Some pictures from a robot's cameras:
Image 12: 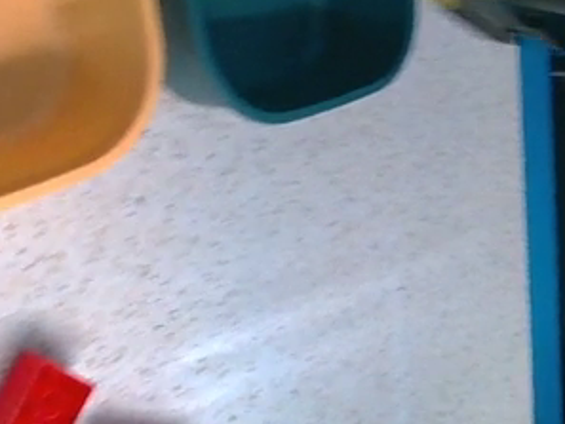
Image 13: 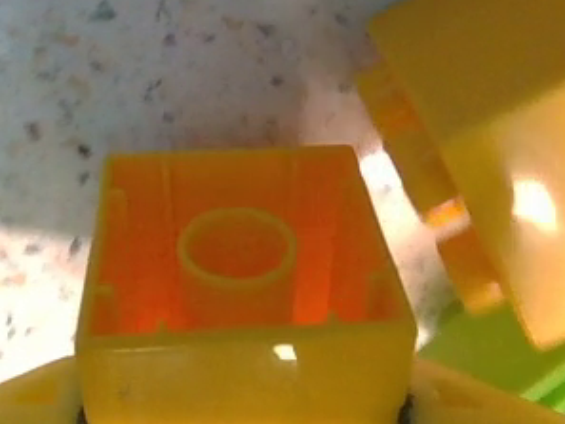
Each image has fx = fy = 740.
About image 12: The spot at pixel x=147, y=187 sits three hundred eighty-one millimetres from the camera.
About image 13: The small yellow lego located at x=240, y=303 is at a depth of eighty-four millimetres.
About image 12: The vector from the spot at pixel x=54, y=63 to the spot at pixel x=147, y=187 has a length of eighty-two millimetres.
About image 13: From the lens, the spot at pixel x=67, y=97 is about ninety-five millimetres away.
